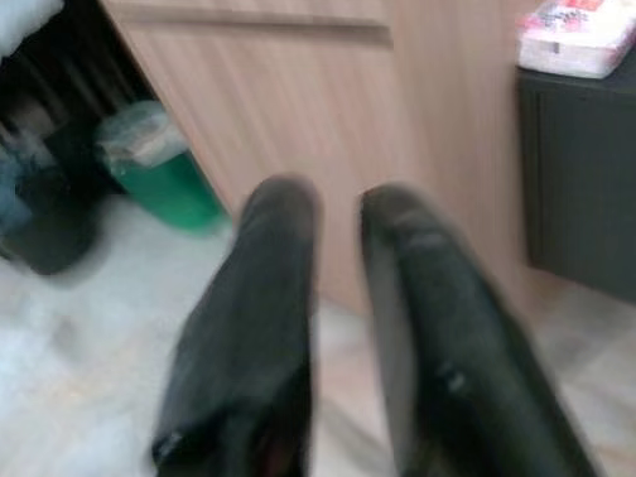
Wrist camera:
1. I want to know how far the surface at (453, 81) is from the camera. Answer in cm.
46.0 centimeters
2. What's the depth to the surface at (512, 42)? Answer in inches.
19.7 inches
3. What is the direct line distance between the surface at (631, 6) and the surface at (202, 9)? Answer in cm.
45.1 centimeters
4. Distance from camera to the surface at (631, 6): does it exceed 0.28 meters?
Yes
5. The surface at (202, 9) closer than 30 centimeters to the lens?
No
